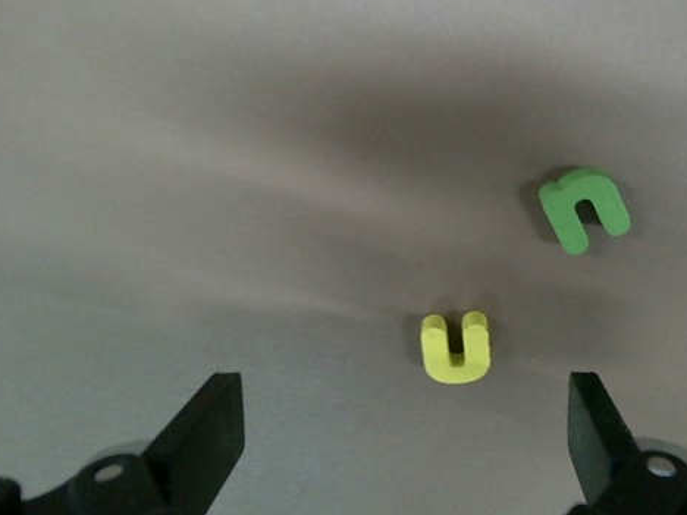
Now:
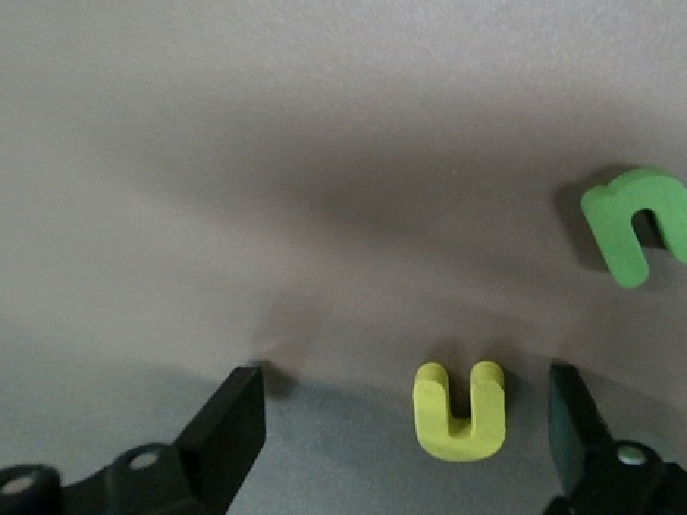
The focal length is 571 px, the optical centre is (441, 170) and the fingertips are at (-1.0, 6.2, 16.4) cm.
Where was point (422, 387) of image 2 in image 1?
[427, 333]
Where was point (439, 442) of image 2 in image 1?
[441, 371]
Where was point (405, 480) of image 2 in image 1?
[406, 390]
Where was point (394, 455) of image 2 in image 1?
[394, 369]
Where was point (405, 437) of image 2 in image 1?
[403, 354]
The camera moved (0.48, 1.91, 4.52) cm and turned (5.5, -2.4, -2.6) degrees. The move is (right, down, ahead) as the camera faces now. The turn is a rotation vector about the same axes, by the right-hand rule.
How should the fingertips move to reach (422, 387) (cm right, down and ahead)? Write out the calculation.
In image 1: (427, 333)
Lens distortion: small
Corrected for the turn = (427, 333) rotated by (-5.5, 2.4, 2.6) degrees = (442, 394)
Disparity in x = 442 - 422 = 20 px
Pixels from centre = 442 - 441 = 1 px
Depth = (focal length * move right - pixels from centre * move ahead) / disparity = (571 * 0.48 - 1 * 4.52) / 20 = (274.08 - 4.52) / 20 = 269.56 / 20 = 13.5 cm
Right of the camera = (x - centre x) * depth / focal length = (422 - 441) * 13.5 / 571 = -0.4 cm
Down from the camera = (y - centre y) * depth / focal length = (387 - 170) * 13.5 / 571 = 5.1 cm
From the fingertips = (right, down, depth) - fingertips = (-0.4, 5.1, 13.5) - (-1.0, 6.2, 16.4) = (0.6, -1.1, -2.9) cm
Between the fingers? maybe
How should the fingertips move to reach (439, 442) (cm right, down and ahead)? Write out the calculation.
In image 1: (441, 371)
Lens distortion: small, but there's too little parallax to triangulate reliably
Depth by eye: about 14.4 cm
Right of the camera = (x - centre x) * depth / focal length = (439 - 441) * 14.4 / 571 = -0.1 cm
Down from the camera = (y - centre y) * depth / focal length = (442 - 170) * 14.4 / 571 = 6.9 cm
From the fingertips = (right, down, depth) - fingertips = (-0.1, 6.9, 14.4) - (-1.0, 6.2, 16.4) = (0.9, 0.7, -2.0) cm
Between the fingers? yes
